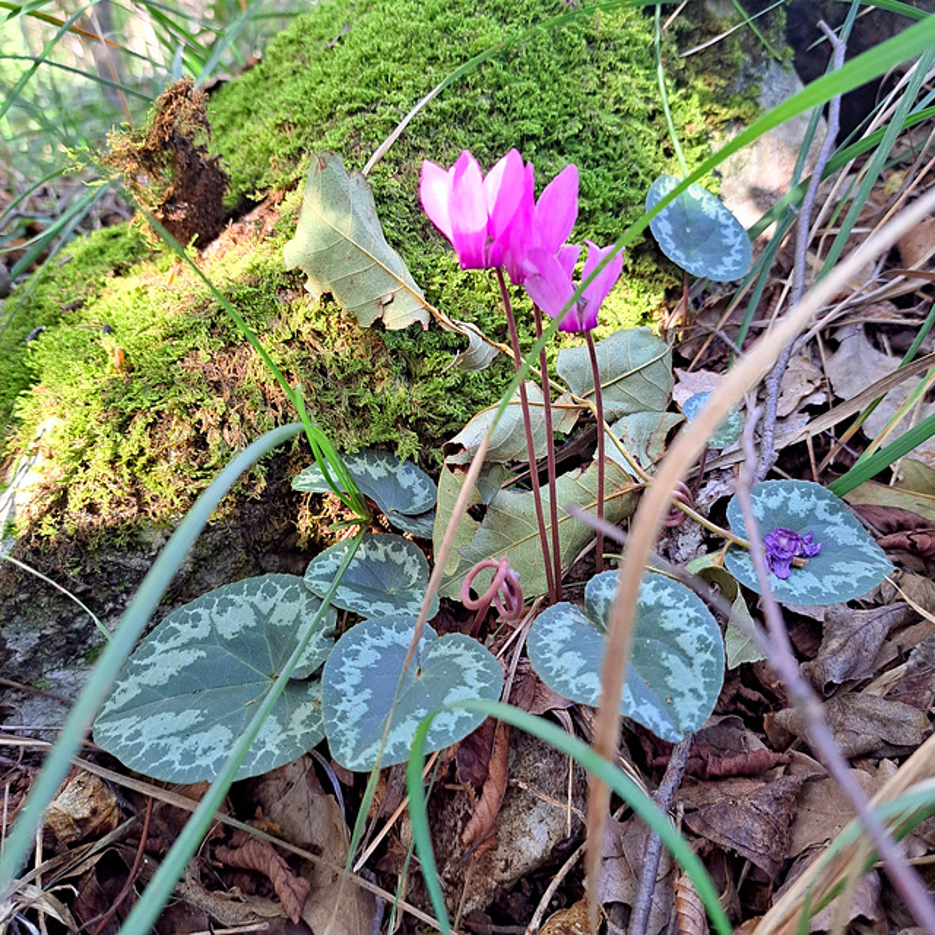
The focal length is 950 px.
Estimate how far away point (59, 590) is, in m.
0.302
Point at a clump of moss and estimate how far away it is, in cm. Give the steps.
Location: (174, 165)
Endpoints: (159, 95), (192, 238)
Size in the image = sqrt((192 - 159)**2 + (238 - 95)**2) = 147 px
Real size ~ 5.4 cm
Depth = focal length * real size / size in the image = 950 * 5.4 / 147 = 34.9 cm
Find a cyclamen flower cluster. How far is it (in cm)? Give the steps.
Location: (519, 231)
Endpoints: (427, 159), (604, 298)
Size in the image = sqrt((604 - 427)**2 + (298 - 159)**2) = 225 px
Real size ~ 5.8 cm
Depth = focal length * real size / size in the image = 950 * 5.8 / 225 = 24.5 cm
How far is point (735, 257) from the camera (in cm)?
35.2
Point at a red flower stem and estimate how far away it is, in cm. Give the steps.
Location: (529, 437)
Endpoints: (497, 268), (555, 601)
Size in the image = sqrt((555 - 497)**2 + (601 - 268)**2) = 338 px
Real size ~ 9.6 cm
Depth = focal length * real size / size in the image = 950 * 9.6 / 338 = 27.0 cm
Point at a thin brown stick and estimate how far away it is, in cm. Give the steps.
Location: (801, 266)
Endpoints: (761, 476), (840, 43)
Size in the image = sqrt((840 - 761)**2 + (476 - 43)**2) = 440 px
Real size ~ 15.7 cm
Depth = focal length * real size / size in the image = 950 * 15.7 / 440 = 33.9 cm
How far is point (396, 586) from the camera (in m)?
0.305
